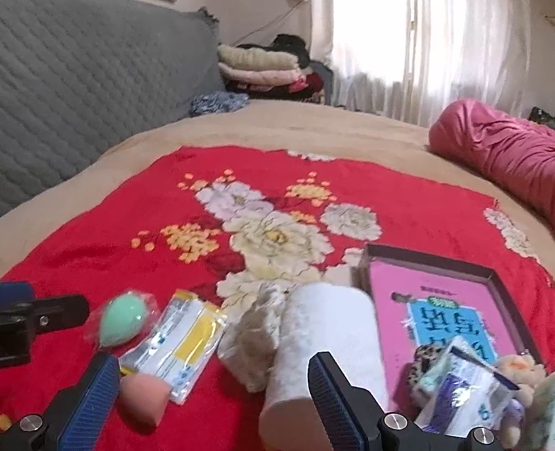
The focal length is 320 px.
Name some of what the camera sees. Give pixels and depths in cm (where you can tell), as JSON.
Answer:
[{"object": "box", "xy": [508, 303]}, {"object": "paper roll", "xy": [342, 323], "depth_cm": 23.7}]

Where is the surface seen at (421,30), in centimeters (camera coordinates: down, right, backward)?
(-172.3, 132.9, -227.7)

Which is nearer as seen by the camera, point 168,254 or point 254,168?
point 168,254

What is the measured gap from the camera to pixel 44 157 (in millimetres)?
630

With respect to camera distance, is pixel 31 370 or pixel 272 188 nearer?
pixel 31 370

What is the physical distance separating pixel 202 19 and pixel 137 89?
1.025 metres

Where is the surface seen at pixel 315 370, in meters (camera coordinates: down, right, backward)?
(0.051, 0.015, -0.108)

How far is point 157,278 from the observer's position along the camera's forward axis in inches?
14.47

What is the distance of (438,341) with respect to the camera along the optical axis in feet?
1.033

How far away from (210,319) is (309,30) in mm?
2888

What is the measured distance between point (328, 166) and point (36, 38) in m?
0.808

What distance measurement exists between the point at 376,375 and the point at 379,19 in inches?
116.35

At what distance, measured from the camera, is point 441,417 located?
182 mm

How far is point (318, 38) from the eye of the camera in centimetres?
245.3

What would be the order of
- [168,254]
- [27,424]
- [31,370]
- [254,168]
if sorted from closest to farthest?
[27,424]
[31,370]
[168,254]
[254,168]

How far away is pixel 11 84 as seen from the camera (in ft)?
1.651

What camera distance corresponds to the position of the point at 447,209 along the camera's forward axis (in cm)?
64.7

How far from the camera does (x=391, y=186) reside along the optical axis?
0.702 metres
